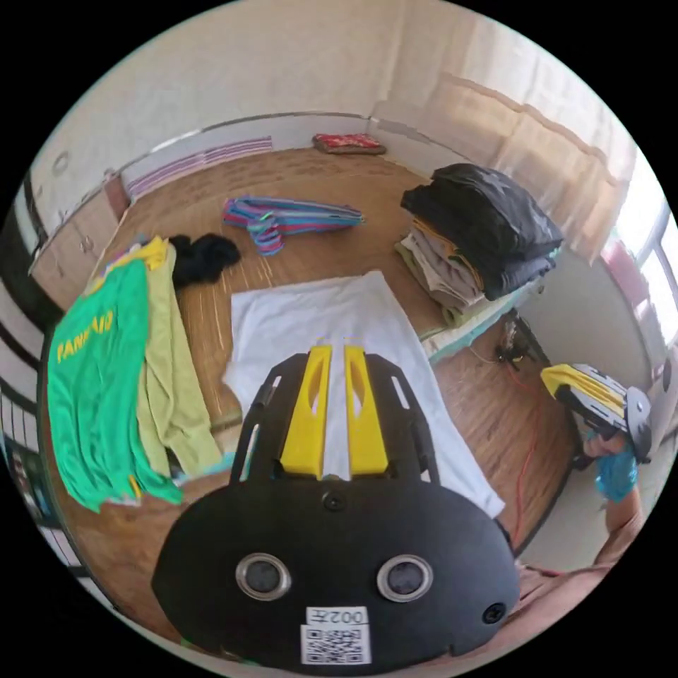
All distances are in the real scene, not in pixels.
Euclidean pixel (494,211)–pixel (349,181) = 95.4 cm
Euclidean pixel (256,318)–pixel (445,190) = 50.4 cm
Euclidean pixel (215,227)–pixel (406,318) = 73.8 cm
